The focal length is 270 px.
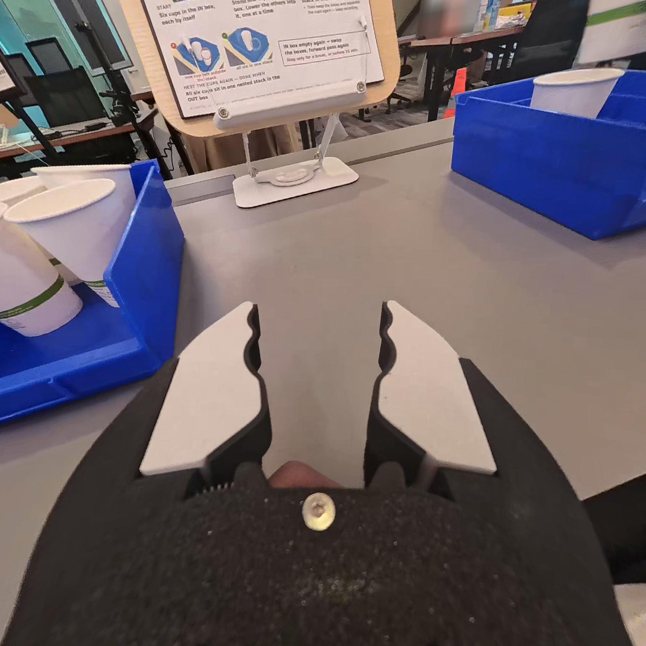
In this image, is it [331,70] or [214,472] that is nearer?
[214,472]

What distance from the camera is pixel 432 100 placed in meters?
2.46

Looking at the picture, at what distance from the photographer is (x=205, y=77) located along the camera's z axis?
344 mm

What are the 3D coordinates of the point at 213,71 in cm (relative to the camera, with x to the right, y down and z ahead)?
(-13.9, -32.1, 34.5)

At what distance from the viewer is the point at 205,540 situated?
0.149 feet

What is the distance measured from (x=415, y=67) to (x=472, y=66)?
3.587ft

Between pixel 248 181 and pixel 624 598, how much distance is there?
662mm

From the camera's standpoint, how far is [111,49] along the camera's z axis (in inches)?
50.89

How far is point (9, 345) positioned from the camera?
283 millimetres

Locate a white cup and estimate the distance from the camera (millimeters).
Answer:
(573, 91), 319 millimeters

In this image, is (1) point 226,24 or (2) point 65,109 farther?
(2) point 65,109

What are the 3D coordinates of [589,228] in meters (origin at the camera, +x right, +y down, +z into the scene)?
(0.282, -0.100, 0.287)

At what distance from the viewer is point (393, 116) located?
3793 millimetres

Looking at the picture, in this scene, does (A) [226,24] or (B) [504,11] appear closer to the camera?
(A) [226,24]

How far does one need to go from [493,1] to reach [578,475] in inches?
121.36

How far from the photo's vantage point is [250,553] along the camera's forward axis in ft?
0.14

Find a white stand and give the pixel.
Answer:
[297,181]

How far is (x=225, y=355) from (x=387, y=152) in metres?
0.63

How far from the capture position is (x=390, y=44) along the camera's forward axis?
1.260ft

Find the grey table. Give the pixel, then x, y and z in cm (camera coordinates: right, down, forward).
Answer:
(349, 265), at (3.1, -6.6, 31.3)

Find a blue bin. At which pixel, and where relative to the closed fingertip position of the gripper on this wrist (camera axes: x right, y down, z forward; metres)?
[545,174], offset (0.258, -0.162, 0.170)
